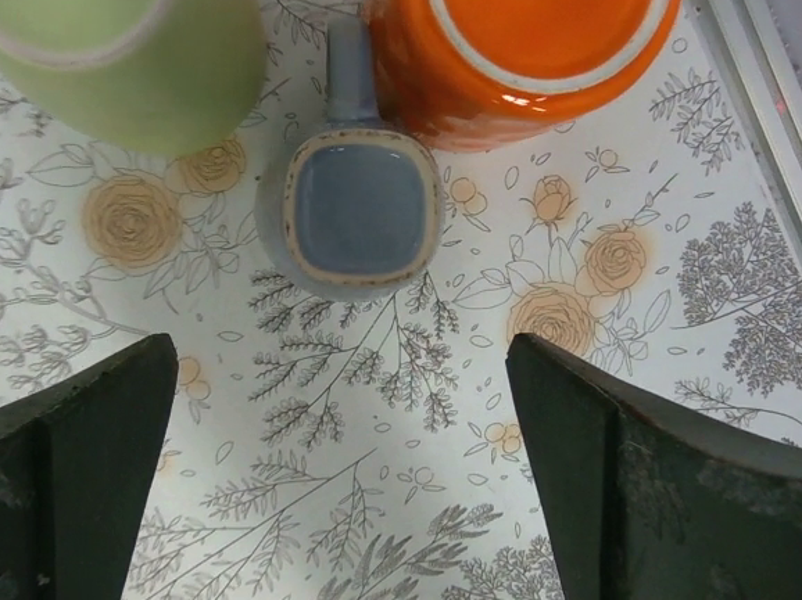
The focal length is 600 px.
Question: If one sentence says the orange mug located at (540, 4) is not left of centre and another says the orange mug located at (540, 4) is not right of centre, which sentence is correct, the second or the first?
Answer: the first

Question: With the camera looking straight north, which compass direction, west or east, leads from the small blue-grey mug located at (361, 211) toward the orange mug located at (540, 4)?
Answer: east

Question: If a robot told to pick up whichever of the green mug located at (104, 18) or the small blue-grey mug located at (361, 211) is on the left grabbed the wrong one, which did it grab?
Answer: the small blue-grey mug

